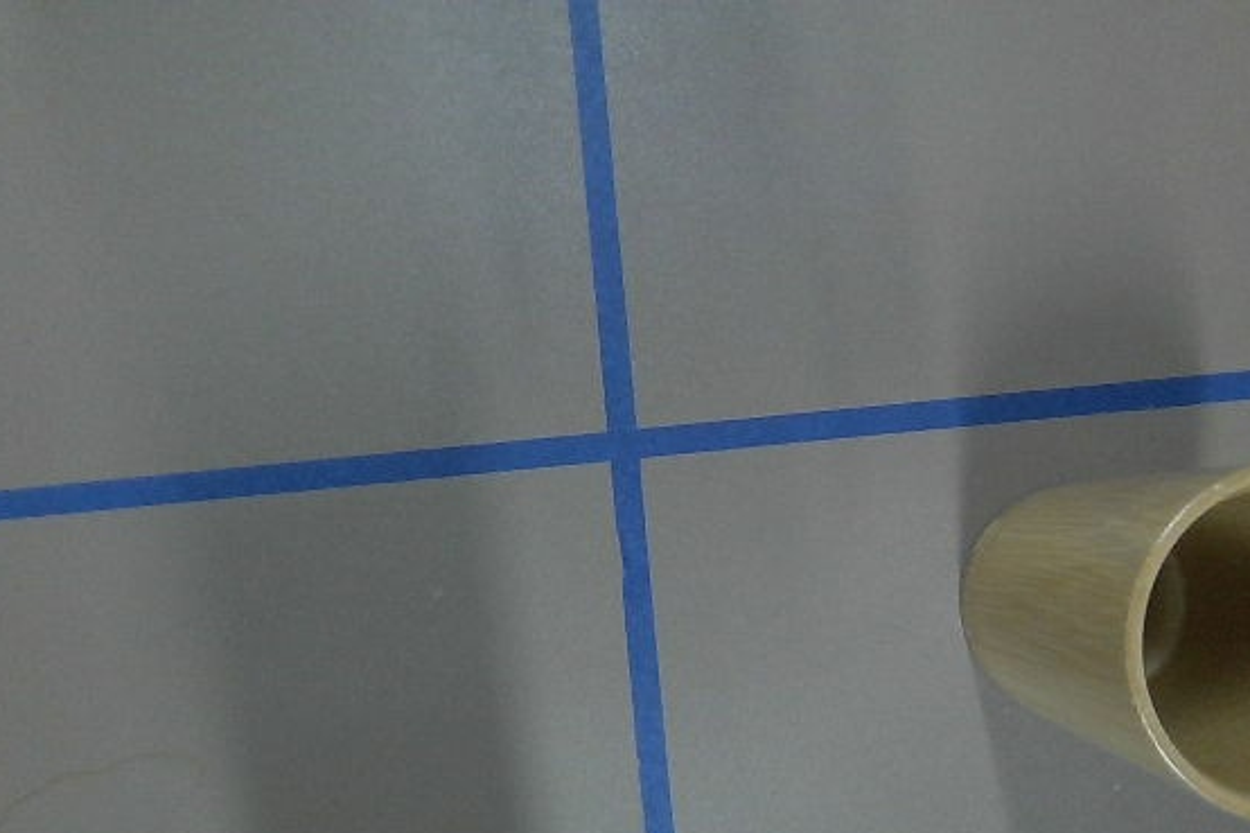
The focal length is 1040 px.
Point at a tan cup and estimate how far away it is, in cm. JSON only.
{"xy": [1215, 626], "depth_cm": 33.1}
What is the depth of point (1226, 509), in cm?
29.2
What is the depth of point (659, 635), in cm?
35.4
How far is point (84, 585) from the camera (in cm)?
35.1
